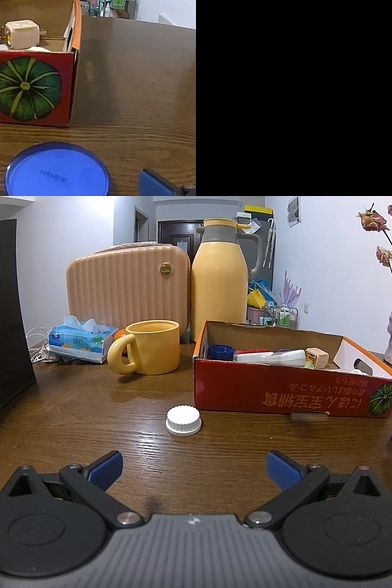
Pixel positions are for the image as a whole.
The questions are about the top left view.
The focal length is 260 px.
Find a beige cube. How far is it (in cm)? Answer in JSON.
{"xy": [22, 33], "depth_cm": 35.5}
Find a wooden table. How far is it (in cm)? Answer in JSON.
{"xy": [185, 123], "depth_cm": 23.7}
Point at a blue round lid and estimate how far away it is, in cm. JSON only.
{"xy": [58, 184], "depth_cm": 15.6}
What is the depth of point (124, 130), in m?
0.226
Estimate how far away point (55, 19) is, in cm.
38.7
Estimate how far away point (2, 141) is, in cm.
20.7
